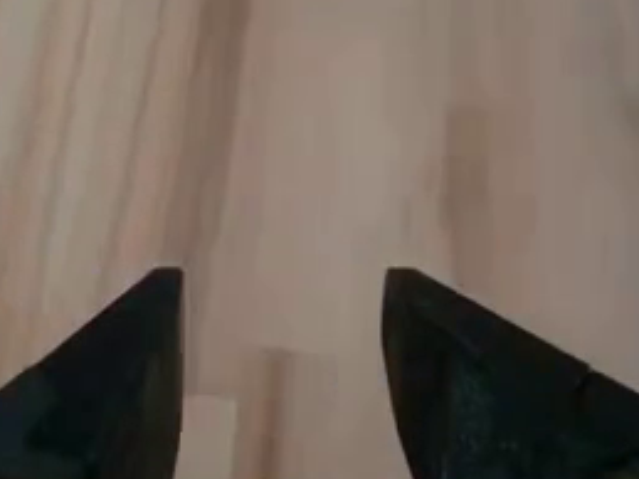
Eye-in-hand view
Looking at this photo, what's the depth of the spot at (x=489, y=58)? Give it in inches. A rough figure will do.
about 17 in
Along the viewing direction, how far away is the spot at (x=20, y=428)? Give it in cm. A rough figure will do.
about 6 cm
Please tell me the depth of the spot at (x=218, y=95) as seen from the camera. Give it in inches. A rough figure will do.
about 17 in
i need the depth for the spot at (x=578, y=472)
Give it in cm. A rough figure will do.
about 6 cm
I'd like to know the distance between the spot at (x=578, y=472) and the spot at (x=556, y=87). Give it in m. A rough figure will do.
about 0.40 m
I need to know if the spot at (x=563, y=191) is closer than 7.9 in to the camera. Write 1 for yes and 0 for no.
0
